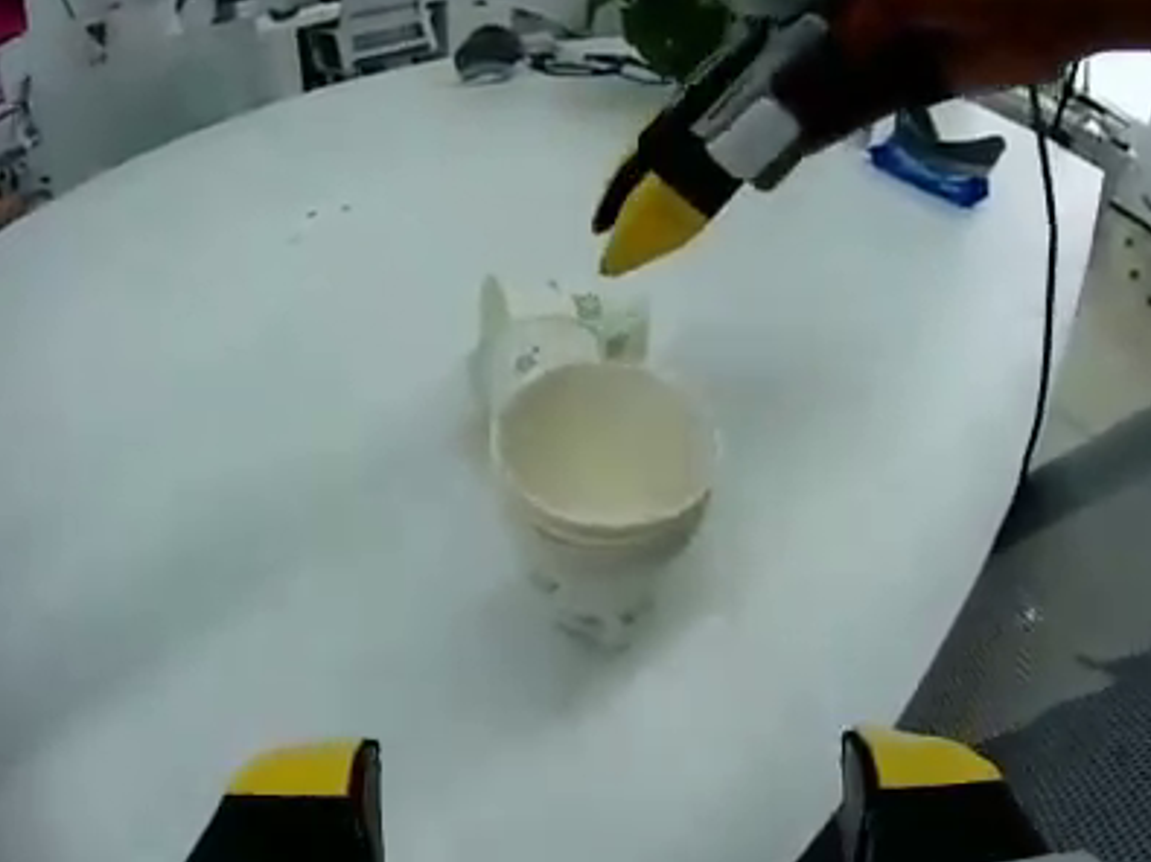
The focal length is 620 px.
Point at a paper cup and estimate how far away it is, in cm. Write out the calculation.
Location: (601, 444)
Endpoints: (497, 432), (686, 547)
Size in pixels = √((686 - 497)² + (547 - 432)²) = 221 px
True size ≈ 7.1 cm
Depth = focal length × true size / size in pixels = 620 × 7.1 / 221 = 19.9 cm
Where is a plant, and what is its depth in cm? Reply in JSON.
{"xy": [680, 21], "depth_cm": 66.8}
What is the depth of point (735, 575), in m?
0.287
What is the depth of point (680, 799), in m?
0.214
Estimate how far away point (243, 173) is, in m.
0.611
